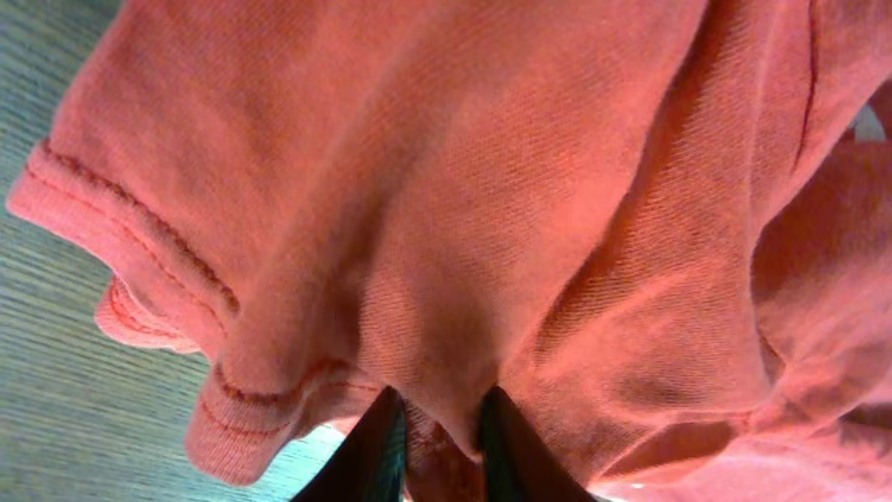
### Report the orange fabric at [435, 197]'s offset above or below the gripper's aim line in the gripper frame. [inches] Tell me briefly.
Just 1.9 inches up.

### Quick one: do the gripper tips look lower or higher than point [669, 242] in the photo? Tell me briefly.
In the photo, the gripper tips appear lower than point [669, 242].

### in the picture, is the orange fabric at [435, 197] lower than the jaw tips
No.

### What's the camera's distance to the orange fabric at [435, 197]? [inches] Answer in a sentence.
It's about 2.7 inches away.

